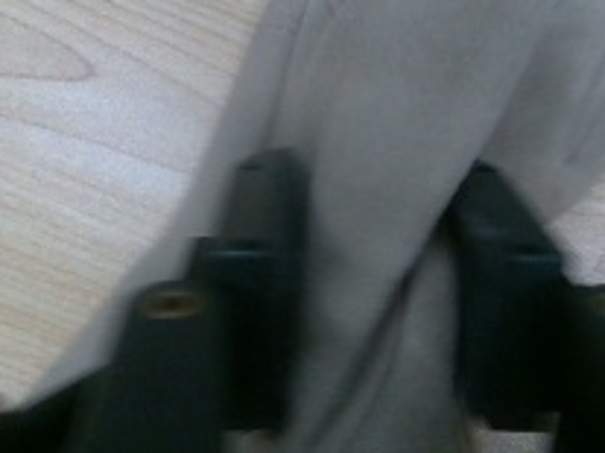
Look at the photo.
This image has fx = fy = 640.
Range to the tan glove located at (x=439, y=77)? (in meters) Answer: 0.094 m
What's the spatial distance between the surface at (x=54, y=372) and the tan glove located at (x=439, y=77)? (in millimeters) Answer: 77 mm
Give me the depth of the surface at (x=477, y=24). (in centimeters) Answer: 9.6 cm
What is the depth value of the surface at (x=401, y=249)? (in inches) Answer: 3.6 in
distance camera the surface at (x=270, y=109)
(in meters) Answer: 0.103 m
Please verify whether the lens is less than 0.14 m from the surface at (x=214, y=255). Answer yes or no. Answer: Yes
